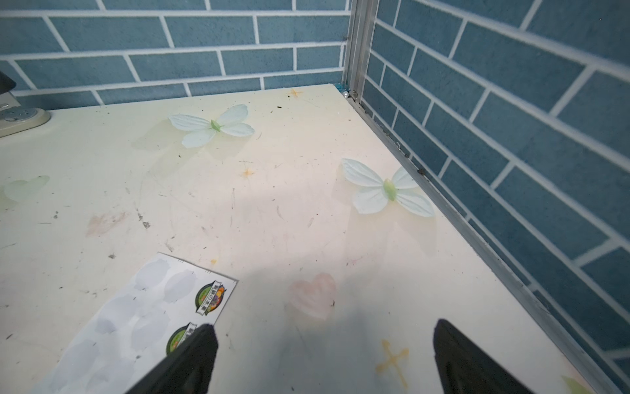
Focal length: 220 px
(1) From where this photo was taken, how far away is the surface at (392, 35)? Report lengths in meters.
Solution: 0.360 m
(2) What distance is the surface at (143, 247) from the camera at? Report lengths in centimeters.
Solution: 19.1 cm
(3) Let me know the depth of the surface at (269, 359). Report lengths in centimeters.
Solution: 14.7 cm
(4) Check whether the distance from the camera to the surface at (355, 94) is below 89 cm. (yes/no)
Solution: yes
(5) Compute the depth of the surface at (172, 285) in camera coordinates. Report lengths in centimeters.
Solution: 17.2 cm
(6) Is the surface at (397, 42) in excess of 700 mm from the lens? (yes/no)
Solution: no
